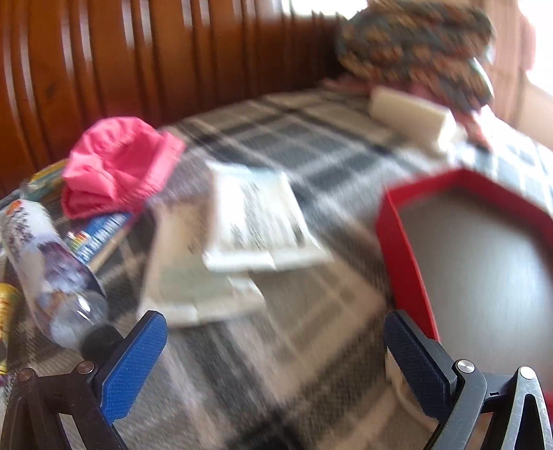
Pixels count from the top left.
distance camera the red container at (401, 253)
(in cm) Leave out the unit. 16.2
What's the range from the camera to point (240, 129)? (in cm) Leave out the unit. 37.7
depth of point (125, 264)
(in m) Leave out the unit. 0.194
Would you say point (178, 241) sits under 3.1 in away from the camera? no
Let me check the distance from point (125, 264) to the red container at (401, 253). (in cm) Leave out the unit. 21.8
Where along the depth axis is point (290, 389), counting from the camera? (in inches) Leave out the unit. 5.1
